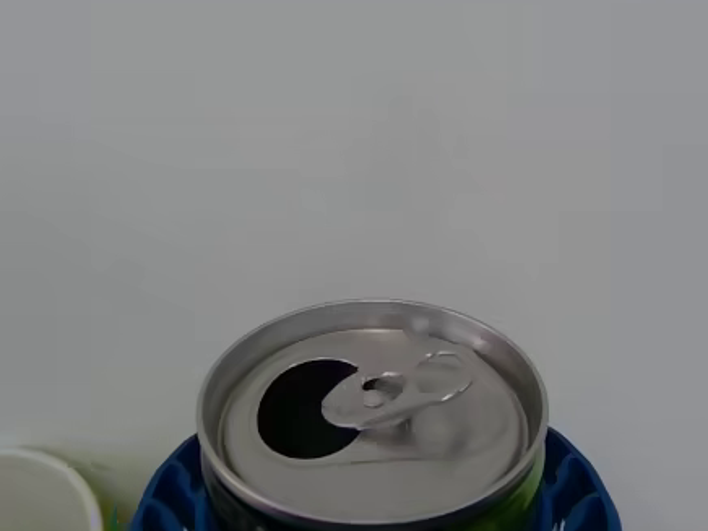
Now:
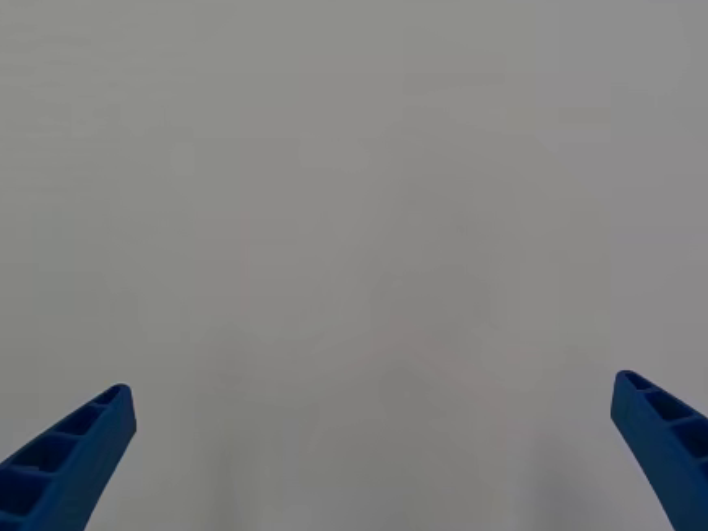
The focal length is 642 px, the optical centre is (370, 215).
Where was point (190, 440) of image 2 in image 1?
[195, 297]
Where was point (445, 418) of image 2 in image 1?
[372, 258]
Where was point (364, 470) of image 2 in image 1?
[320, 302]
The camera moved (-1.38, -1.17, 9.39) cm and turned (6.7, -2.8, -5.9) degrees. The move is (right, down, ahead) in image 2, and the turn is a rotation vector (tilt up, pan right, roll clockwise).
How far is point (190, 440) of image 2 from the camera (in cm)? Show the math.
In image 1: (195, 297)
Lens distortion: small
Corrected for the turn = (195, 297) rotated by (-6.7, 2.8, 5.9) degrees = (214, 356)
Disparity in y = 356 - 440 = -84 px
Pixels from centre = 356 - 215 = 141 px
Depth = (focal length * move down - pixels from centre * move ahead) / disparity = (642 * (-1.17) - 141 * 9.39) / (-84) = (-751.14 - 1323.99) / (-84) = -2075.13 / (-84) = 24.7 cm
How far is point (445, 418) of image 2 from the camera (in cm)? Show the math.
In image 1: (372, 258)
Lens distortion: small
Corrected for the turn = (372, 258) rotated by (-6.7, 2.8, 5.9) degrees = (395, 336)
Disparity in y = 336 - 418 = -82 px
Pixels from centre = 336 - 215 = 121 px
Depth = (focal length * move down - pixels from centre * move ahead) / disparity = (642 * (-1.17) - 121 * 9.39) / (-82) = (-751.14 - 1136.19) / (-82) = -1887.33 / (-82) = 23.0 cm
